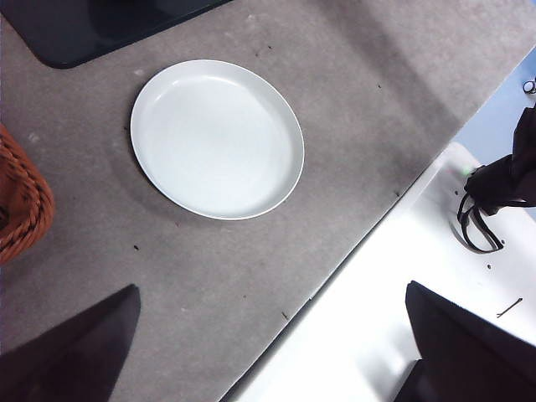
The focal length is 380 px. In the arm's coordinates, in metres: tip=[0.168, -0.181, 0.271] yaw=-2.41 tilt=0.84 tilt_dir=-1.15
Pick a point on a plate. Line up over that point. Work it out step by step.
Plate: pixel (218, 137)
Spot straight below the gripper: (186, 347)
Error right in the image ≈ 0.012 m
Error up in the image ≈ 0.214 m
Image right, in the arm's axes = (cos(yaw), sin(yaw)) = (cos(-2.41), sin(-2.41)) = (-0.744, -0.668)
Image up, in the arm's axes = (-sin(yaw), cos(yaw)) = (0.668, -0.744)
Move = error right * image right + error up * image up = 0.012 * (-0.744, -0.668) + 0.214 * (0.668, -0.744) = (0.134, -0.167) m
Goal = tip + move = (0.168, -0.181) + (0.134, -0.167) = (0.302, -0.348) m
Length of the move = sqrt(0.134^2 + (-0.167)^2) = 0.214 m
Lined up to begin with (within 0.02 m)? 0.214 >= 0.02, so no
